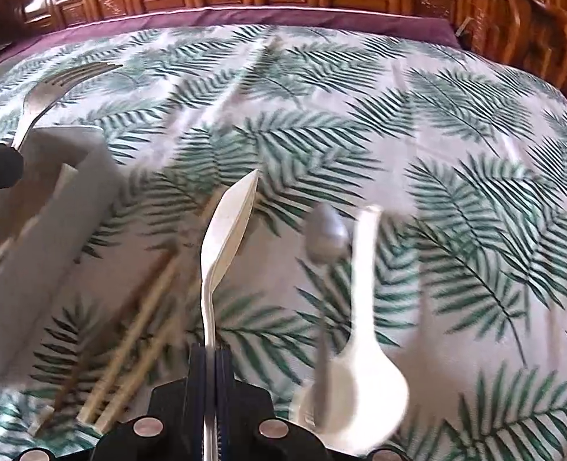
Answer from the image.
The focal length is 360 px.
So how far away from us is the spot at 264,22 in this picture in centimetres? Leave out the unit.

90.4

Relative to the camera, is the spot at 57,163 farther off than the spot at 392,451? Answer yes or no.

Yes.

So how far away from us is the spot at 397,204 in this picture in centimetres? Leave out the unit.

26.8

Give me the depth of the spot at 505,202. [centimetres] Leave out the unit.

27.1

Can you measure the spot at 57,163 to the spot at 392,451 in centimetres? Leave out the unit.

34.3

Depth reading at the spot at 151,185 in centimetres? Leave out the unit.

28.6

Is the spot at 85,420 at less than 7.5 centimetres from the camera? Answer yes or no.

No.

